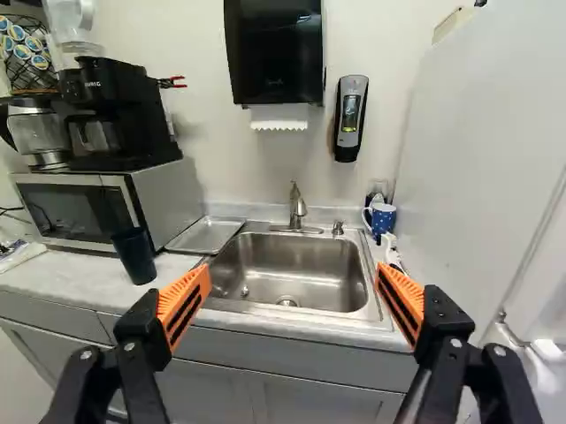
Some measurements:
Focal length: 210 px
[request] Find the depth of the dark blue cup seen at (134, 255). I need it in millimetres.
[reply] 601 millimetres
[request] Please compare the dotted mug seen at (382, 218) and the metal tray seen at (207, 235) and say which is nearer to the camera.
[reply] The dotted mug
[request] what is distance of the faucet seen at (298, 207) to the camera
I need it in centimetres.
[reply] 72.4 centimetres
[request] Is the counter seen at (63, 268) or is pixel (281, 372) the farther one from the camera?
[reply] The counter seen at (63, 268)
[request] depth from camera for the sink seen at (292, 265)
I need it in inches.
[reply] 37.9 inches
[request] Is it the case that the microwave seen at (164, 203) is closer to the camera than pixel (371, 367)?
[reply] No
